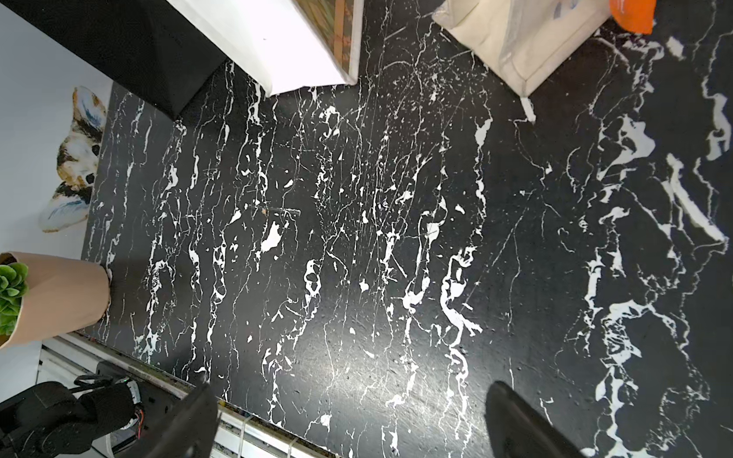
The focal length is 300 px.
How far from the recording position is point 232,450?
1.279 ft

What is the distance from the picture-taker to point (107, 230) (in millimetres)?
540

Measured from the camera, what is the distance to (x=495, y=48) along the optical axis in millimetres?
307

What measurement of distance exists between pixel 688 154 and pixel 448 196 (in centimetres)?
19.5

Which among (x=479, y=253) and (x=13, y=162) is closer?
(x=479, y=253)

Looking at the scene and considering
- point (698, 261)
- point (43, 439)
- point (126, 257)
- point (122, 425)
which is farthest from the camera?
point (126, 257)

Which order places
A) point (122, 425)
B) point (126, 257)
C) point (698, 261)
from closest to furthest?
point (698, 261)
point (122, 425)
point (126, 257)

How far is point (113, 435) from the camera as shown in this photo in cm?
41.9

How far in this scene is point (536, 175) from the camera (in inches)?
11.75

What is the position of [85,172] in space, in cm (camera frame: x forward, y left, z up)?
(62.1, 62.2, 11.7)

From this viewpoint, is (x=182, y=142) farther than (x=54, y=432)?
Yes

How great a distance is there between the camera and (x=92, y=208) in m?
0.567

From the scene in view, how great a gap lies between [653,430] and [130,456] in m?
0.358

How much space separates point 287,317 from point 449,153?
27.5cm

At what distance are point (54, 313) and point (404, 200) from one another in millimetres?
559

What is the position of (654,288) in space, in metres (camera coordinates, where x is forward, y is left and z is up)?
(0.260, -0.242, -0.046)

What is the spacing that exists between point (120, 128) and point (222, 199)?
32.2cm

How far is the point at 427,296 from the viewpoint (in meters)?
0.323

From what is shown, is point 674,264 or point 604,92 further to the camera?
point 604,92

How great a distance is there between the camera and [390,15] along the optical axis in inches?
14.73

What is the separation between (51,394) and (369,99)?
0.525 metres

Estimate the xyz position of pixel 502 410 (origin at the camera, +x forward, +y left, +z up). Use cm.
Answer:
(9.1, -4.1, -5.1)

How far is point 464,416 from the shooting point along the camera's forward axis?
29.9 centimetres
